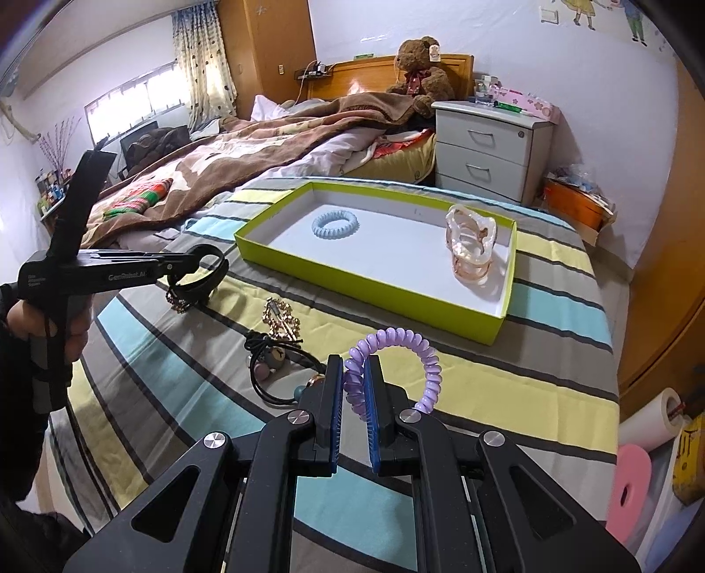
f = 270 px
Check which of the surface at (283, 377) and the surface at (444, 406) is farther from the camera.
the surface at (283, 377)
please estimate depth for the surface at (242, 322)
23.2 centimeters
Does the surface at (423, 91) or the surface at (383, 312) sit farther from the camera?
the surface at (423, 91)
